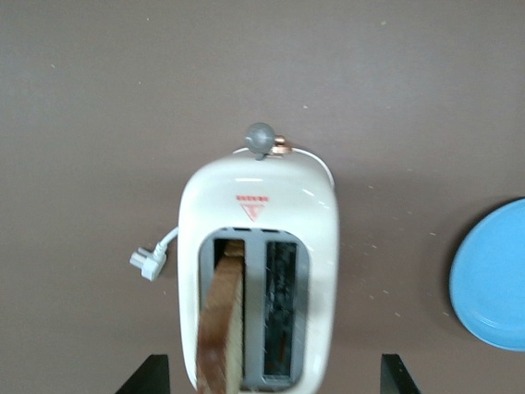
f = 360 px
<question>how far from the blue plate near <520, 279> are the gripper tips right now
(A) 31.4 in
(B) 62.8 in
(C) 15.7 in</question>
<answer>(C)</answer>
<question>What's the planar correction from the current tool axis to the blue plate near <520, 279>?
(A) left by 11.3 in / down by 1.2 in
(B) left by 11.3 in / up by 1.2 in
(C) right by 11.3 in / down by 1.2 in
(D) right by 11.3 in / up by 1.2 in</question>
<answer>(C)</answer>
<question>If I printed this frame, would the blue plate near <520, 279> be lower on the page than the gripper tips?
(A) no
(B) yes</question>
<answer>(A)</answer>
